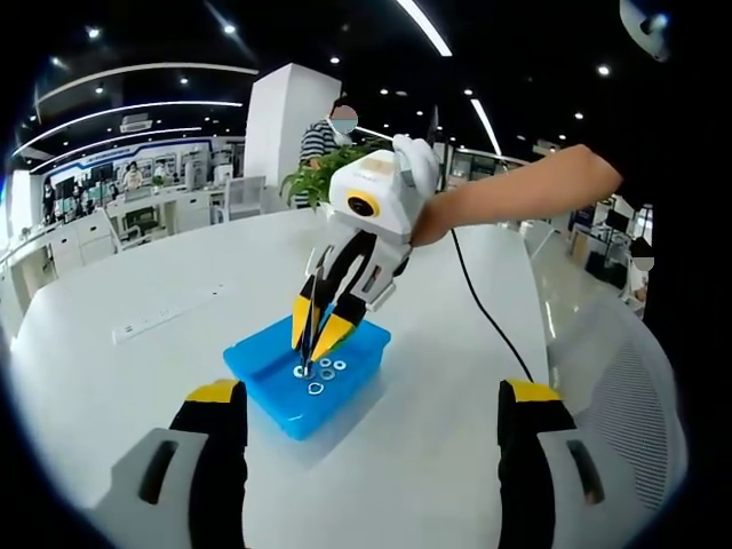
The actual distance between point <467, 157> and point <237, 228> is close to 6366 millimeters.
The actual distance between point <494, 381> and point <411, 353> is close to 131 millimeters.
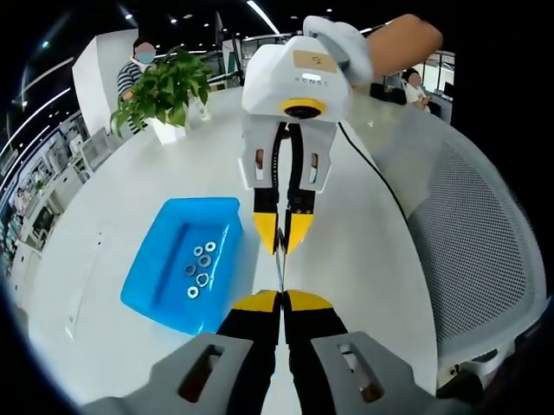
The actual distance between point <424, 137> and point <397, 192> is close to 131 millimeters.
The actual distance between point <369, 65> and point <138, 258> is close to 293 millimeters.
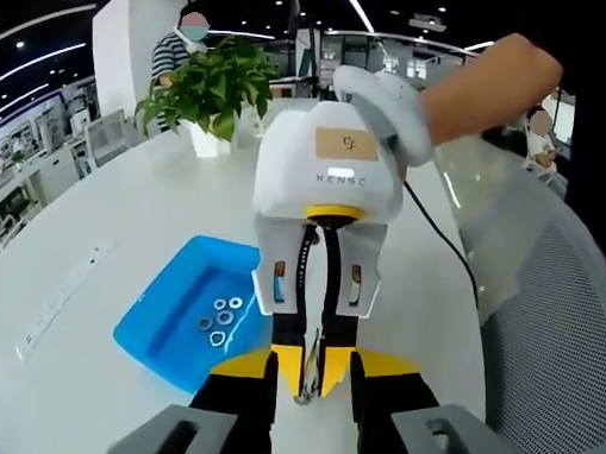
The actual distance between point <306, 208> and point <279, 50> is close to 6360 millimeters.
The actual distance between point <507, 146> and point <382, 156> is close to 5588 millimeters.
